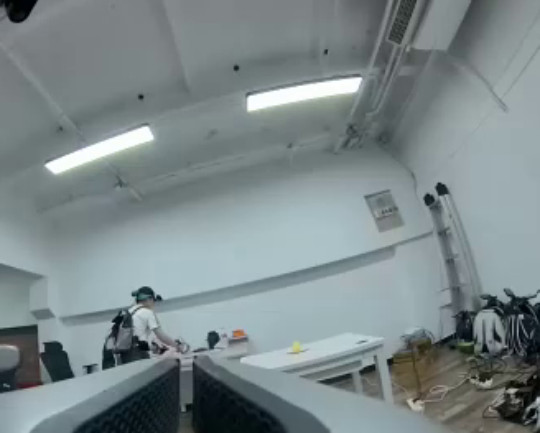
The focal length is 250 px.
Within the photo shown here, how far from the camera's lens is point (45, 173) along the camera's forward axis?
8.045ft

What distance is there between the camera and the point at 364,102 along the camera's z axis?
3.491 metres

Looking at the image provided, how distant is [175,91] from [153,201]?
167.5cm

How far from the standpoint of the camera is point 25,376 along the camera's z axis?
2.122m

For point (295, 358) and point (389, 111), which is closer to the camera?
point (295, 358)

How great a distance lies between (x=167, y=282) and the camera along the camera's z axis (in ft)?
9.856

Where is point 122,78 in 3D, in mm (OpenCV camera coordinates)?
(-1382, -1459, 2050)

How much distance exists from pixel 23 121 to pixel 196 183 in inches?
96.65

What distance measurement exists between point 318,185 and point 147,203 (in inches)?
99.75

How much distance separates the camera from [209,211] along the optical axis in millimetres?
3432

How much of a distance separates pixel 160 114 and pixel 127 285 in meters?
2.286

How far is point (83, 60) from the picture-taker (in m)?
1.682

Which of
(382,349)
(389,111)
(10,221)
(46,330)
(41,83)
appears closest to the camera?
(382,349)

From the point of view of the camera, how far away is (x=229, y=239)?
330.9cm

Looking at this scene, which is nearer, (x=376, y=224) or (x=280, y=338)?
(x=280, y=338)

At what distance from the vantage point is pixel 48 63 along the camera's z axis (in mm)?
1505

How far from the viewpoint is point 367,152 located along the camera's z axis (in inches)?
159.28

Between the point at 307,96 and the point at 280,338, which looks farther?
the point at 280,338

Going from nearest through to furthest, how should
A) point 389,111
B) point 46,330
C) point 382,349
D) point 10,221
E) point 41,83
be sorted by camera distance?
point 382,349, point 41,83, point 10,221, point 46,330, point 389,111

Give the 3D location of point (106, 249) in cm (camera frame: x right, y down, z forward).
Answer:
(-235.3, 47.5, 306.4)

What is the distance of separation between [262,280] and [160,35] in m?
2.987

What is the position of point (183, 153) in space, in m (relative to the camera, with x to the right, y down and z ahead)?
(-1.145, -0.883, 3.241)

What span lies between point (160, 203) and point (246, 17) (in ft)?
8.565
